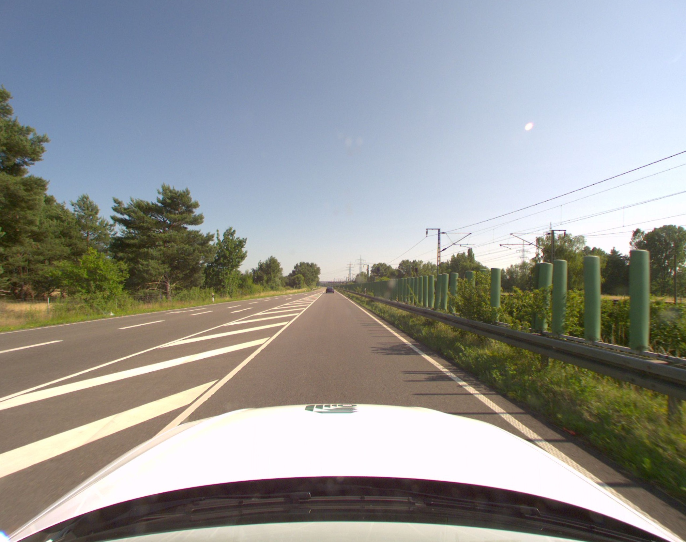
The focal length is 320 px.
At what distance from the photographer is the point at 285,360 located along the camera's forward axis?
21.6ft

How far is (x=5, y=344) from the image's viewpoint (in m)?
8.60

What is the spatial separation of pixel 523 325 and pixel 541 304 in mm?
526

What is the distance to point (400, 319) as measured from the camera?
12.9 m

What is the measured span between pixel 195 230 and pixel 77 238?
1390 cm

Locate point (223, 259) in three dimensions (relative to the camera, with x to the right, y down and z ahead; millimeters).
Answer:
(-15098, -1382, 39243)

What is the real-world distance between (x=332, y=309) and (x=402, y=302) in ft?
18.8

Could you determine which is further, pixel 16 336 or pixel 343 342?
pixel 16 336

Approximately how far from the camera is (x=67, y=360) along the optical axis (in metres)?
6.45

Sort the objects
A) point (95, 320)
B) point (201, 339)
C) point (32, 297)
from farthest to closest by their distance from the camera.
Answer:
point (32, 297)
point (95, 320)
point (201, 339)

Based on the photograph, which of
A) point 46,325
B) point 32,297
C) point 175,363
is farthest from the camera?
point 32,297

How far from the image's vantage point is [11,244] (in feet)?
72.4

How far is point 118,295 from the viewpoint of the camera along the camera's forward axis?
20411 millimetres

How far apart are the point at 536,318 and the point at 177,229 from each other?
32.3m

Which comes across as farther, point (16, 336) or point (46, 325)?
point (46, 325)

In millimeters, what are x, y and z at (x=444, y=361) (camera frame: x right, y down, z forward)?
(2036, 1806, 6431)

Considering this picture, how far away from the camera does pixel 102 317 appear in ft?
53.5

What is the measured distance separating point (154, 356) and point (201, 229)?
26287mm

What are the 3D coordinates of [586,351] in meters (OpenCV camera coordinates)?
(3.13, 1.03, 4.21)

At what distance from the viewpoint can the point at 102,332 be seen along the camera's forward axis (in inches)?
423

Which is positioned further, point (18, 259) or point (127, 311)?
point (18, 259)

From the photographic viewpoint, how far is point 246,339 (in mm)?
9096

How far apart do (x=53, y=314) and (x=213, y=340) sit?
13.2 metres
